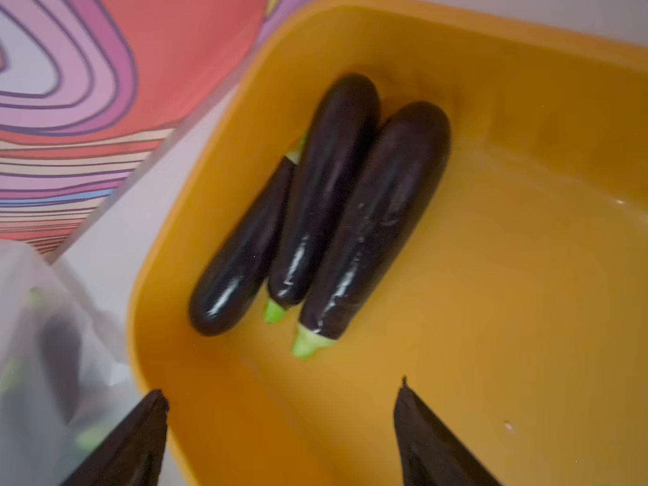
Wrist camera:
Q: What is the separation between the fingertips and the yellow tray near (553, 311)?
A: about 14.5 cm
Q: Lateral offset direction of the dark purple eggplant near (404, 165) relative to the TCP: left or right?
A: right
Q: Along the line the hand is pointing, how far ahead of the fingertips does the dark purple eggplant near (404, 165) lie?
A: about 10.3 cm
